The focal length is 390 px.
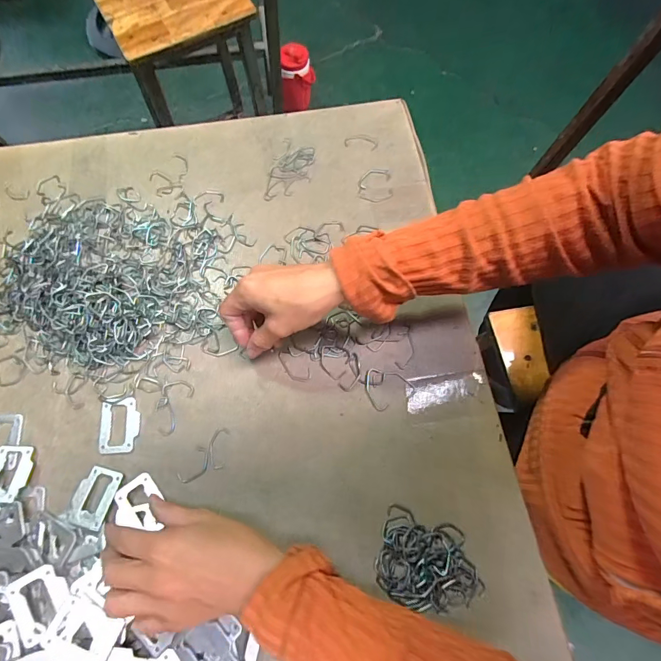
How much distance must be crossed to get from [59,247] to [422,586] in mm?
504

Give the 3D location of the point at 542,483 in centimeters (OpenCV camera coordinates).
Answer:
(19.5, 14.0, 38.4)

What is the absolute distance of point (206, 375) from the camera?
0.40m

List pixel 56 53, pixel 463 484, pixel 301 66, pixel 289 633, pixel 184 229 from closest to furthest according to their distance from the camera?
pixel 289 633 < pixel 463 484 < pixel 184 229 < pixel 301 66 < pixel 56 53

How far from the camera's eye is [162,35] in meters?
0.76

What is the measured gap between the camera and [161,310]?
0.41m

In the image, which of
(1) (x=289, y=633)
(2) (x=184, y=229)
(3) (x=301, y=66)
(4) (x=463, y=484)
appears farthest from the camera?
(3) (x=301, y=66)

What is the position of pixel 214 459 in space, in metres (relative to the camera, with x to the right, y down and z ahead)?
(-0.113, 0.123, 0.375)

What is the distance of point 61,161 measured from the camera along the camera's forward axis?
1.493 ft

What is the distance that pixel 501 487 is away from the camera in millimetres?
386

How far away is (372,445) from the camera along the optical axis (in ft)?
1.27

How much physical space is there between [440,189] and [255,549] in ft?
5.24

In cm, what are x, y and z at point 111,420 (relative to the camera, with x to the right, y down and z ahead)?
(-21.7, 8.8, 37.5)

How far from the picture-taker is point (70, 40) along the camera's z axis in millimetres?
1498

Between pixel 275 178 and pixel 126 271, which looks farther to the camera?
pixel 275 178

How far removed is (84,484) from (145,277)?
21.4cm

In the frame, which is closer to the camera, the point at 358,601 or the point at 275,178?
the point at 358,601

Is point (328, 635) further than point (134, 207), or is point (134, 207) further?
point (134, 207)

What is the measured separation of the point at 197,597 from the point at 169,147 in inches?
18.73

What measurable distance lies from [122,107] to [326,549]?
180.6 centimetres

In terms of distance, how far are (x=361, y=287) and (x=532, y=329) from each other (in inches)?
16.43

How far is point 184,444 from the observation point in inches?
14.84

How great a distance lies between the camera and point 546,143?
1.65 meters
